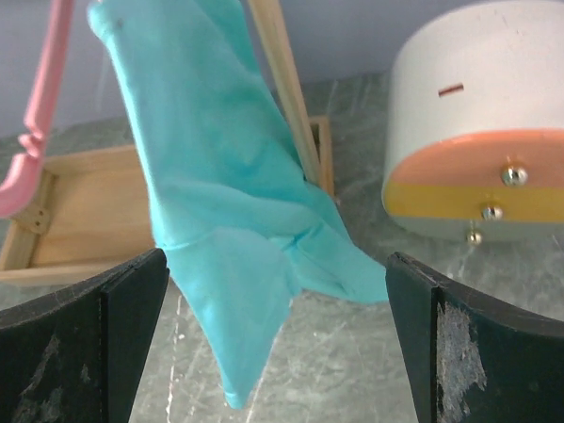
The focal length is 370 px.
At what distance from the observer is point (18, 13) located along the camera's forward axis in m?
0.580

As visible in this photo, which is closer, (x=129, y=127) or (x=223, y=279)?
(x=223, y=279)

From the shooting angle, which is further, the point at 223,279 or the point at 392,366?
the point at 392,366

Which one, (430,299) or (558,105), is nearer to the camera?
(430,299)

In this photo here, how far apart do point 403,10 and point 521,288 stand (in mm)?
443

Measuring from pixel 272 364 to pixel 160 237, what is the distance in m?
0.358

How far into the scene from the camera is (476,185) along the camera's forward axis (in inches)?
14.32

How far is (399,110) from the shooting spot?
403 millimetres

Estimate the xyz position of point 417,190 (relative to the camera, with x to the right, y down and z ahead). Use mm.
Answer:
(147, -22, 398)

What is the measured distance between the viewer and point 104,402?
0.337 ft

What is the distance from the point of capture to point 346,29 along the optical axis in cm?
60.1

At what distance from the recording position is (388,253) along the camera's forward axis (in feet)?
1.755

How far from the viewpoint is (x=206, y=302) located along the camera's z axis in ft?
0.791

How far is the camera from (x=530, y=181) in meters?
0.342

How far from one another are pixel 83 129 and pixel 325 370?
68.8 cm

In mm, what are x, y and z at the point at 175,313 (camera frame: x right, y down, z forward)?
(-164, 157, 573)

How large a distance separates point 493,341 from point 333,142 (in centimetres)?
58.1

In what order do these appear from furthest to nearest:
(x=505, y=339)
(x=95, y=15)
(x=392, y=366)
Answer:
(x=392, y=366) → (x=95, y=15) → (x=505, y=339)

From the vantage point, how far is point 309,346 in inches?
20.01

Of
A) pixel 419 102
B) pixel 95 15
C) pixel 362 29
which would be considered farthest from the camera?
pixel 362 29

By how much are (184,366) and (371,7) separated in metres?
0.609

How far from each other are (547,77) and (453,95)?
0.076 metres

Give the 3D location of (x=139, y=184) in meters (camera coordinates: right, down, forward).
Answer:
(-0.262, -0.050, 0.688)
